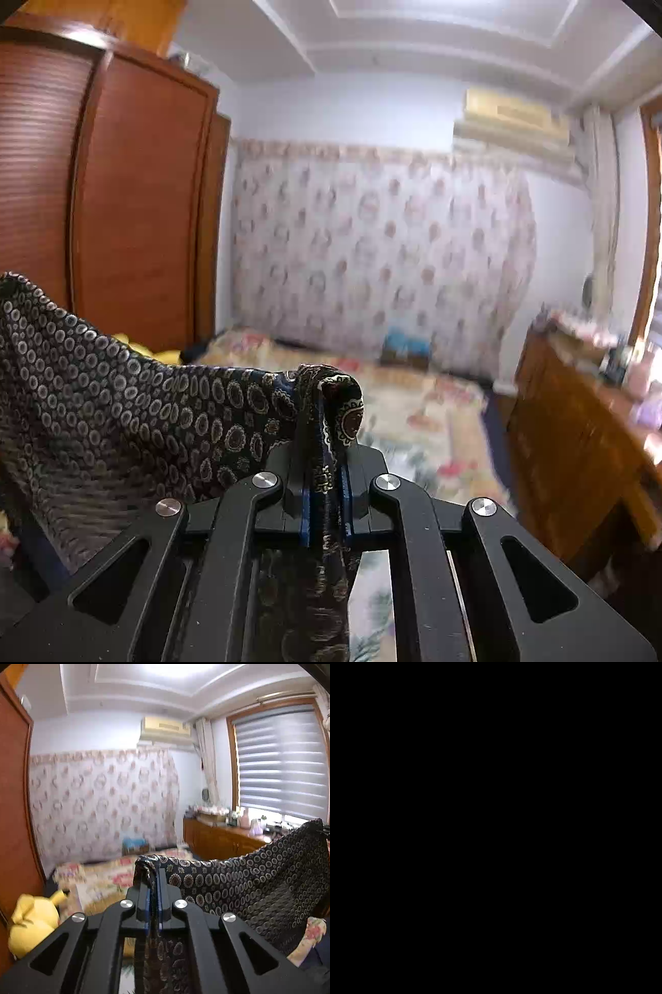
Distance (the small yellow plush toy @ (34, 920), point (91, 789)) ... 181 centimeters
point (238, 792) depth (from camera) ... 207 centimeters
range to point (91, 789) ... 189 centimeters
distance between point (75, 750) and point (238, 792) ... 236 centimeters
